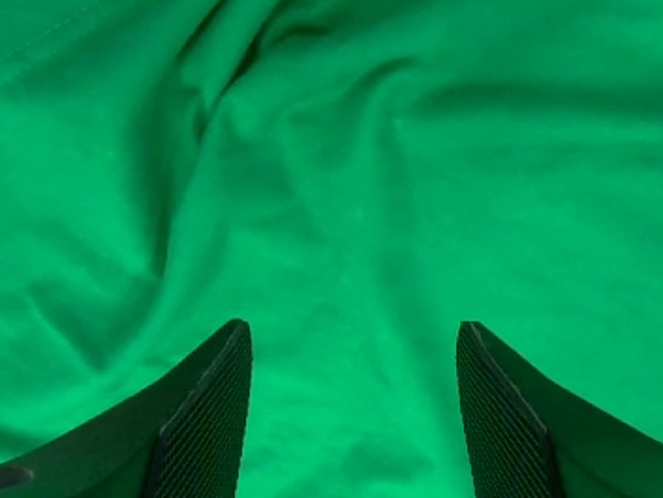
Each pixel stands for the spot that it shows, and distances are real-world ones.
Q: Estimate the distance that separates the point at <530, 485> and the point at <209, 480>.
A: about 5 cm
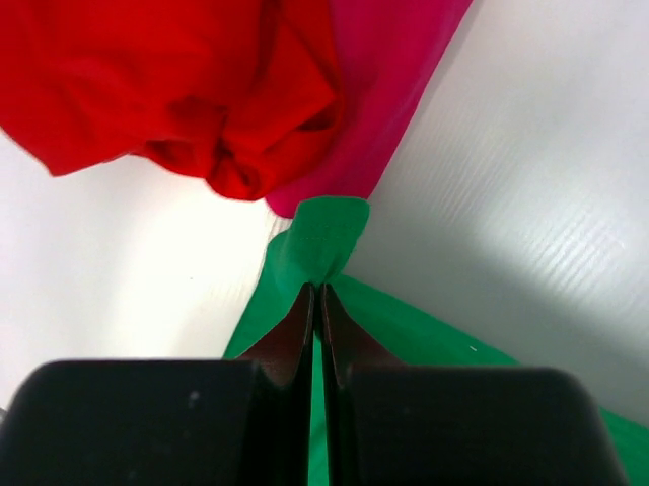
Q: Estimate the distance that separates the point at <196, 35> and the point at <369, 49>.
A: about 9 cm
